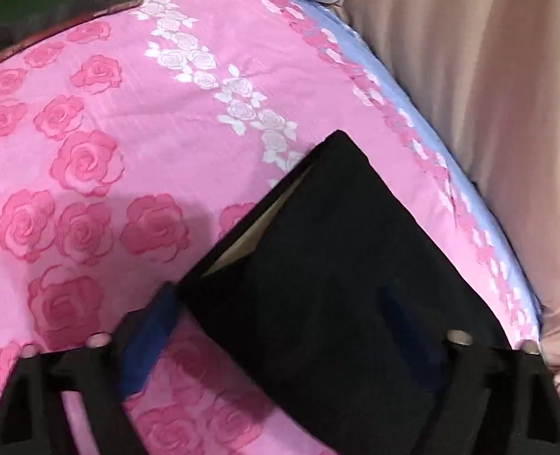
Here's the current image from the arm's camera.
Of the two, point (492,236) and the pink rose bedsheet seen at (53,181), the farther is point (492,236).
